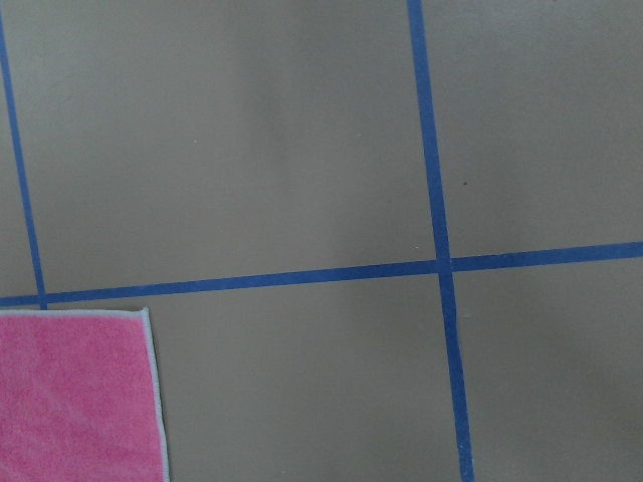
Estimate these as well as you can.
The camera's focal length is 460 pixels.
[INFO] front-most of pixel 601,306, pixel 51,338: Pixel 601,306
[INFO] front-most of pixel 12,182, pixel 200,128: Pixel 200,128
[INFO] front-most of pixel 544,193, pixel 138,219: Pixel 544,193
[INFO] lens-to-pixel 186,342 distance: 41.4 centimetres
[INFO] pixel 138,219–pixel 51,338 distance: 16.2 centimetres
